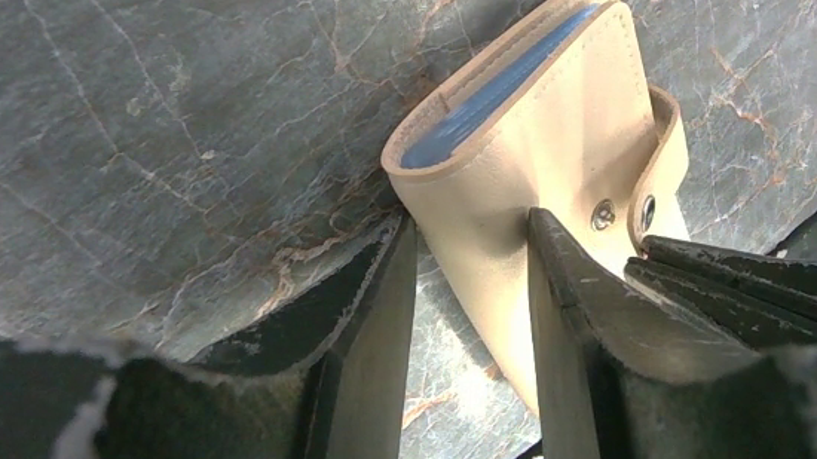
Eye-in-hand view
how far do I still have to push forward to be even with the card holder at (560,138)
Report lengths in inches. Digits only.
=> 0.5
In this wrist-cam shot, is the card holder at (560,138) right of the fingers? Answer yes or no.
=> yes
